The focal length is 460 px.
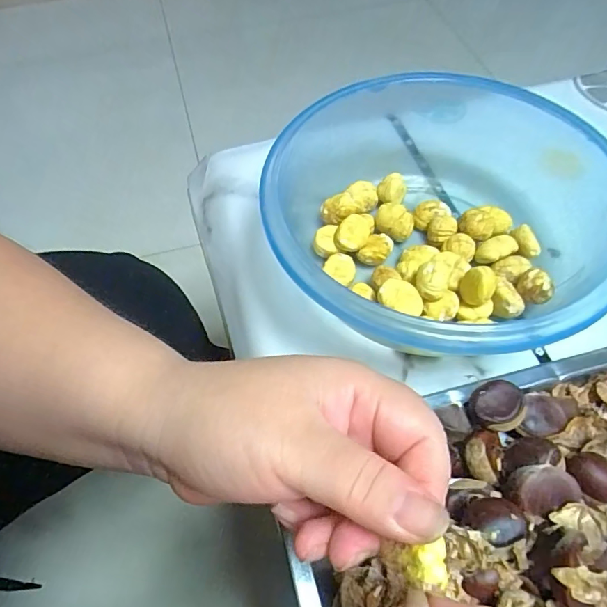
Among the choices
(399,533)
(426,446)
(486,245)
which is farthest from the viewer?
(486,245)

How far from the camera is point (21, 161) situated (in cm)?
149.9

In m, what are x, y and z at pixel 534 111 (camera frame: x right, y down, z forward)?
(0.159, -0.131, 0.326)

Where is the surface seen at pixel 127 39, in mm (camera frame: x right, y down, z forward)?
(-584, -870, 1570)

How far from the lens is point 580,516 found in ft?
0.713

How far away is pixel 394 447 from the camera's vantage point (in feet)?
0.567

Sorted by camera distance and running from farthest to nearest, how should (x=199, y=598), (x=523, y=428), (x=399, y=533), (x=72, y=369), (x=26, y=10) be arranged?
(x=26, y=10)
(x=199, y=598)
(x=523, y=428)
(x=72, y=369)
(x=399, y=533)

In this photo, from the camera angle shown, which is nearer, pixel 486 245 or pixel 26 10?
pixel 486 245

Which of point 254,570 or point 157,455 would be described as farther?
point 254,570

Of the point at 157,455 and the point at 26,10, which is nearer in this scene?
the point at 157,455

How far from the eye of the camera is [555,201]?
1.115 ft

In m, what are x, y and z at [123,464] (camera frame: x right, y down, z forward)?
(-0.079, 0.071, 0.200)

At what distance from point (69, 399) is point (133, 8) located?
6.010ft

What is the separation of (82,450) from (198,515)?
1.765ft

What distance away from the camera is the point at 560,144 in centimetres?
32.4

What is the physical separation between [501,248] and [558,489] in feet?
0.537

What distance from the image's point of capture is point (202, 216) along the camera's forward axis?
40.3 cm

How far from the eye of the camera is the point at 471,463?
9.60 inches

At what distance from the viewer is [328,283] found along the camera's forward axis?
0.243 m

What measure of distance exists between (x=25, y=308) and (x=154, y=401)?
0.090 meters

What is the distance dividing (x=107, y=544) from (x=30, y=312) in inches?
22.80

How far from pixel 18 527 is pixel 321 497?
26.71 inches

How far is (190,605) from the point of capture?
0.628 metres
